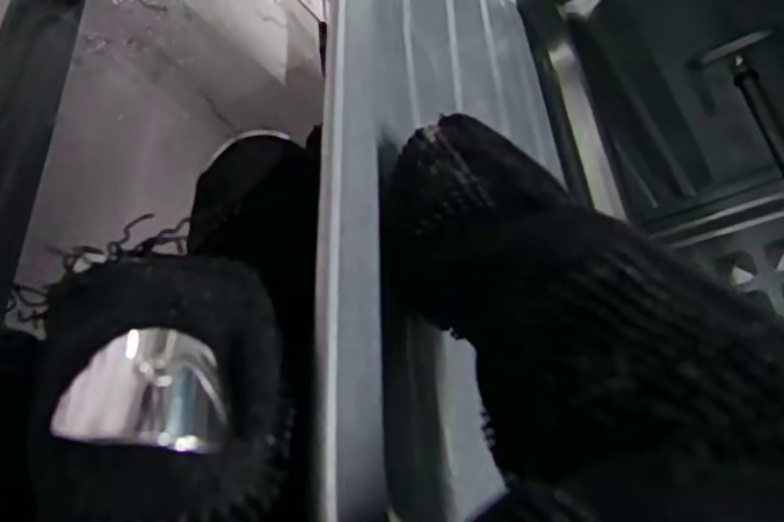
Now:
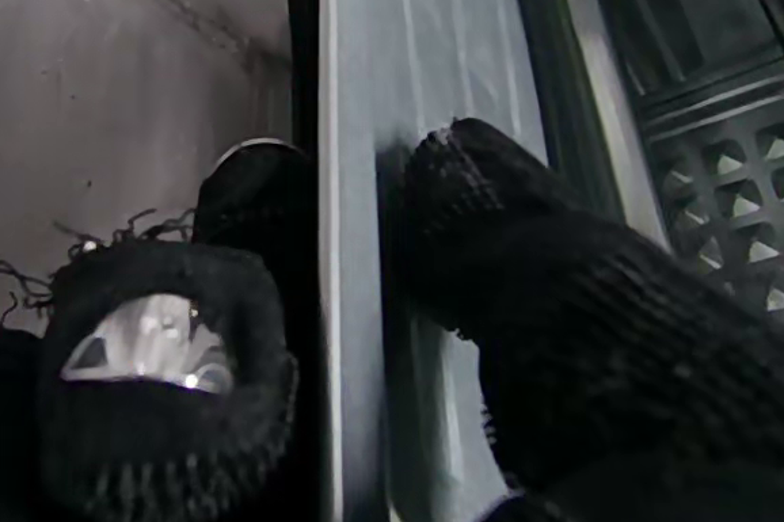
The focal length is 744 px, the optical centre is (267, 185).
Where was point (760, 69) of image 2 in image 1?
[764, 187]
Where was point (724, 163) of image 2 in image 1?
[737, 274]
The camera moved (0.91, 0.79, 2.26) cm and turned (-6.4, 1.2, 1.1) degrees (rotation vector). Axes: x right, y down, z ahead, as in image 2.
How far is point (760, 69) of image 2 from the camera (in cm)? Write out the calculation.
Match in image 1: (764, 187)
Lens distortion: small
Without the rotation = (764, 187) rotated by (6.4, -1.2, -1.1) degrees = (744, 95)
Parallax in y = 95 - 69 = 26 px
Pixels from centre = 95 - 185 = -90 px
Depth = (focal length * move down - pixels from centre * move ahead) / parallax = (744 * 0.79 - (-90) * 2.26) / 26 = (587.76 - (-203.4)) / 26 = 791.16 / 26 = 30.4 cm
